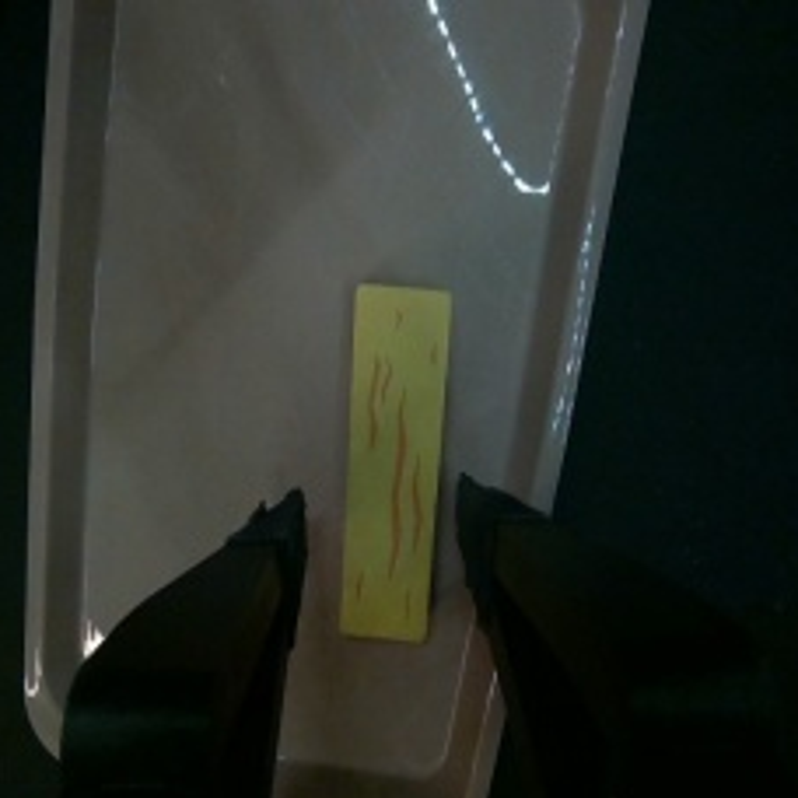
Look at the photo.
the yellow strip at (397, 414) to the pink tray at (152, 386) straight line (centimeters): 7.2
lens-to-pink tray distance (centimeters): 16.1
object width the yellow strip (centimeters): 2.6
